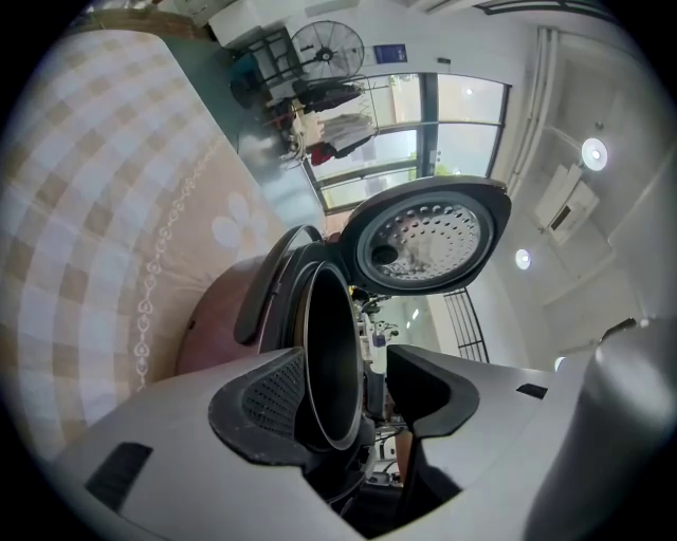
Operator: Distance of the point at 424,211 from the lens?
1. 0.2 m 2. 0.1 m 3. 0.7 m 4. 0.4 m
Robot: 1. 0.2 m
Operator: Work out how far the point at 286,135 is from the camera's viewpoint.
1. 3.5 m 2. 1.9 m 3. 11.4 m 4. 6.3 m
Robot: 2. 1.9 m
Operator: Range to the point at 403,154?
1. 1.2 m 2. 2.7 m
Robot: 2. 2.7 m
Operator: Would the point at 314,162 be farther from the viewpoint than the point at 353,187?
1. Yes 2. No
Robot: 2. No
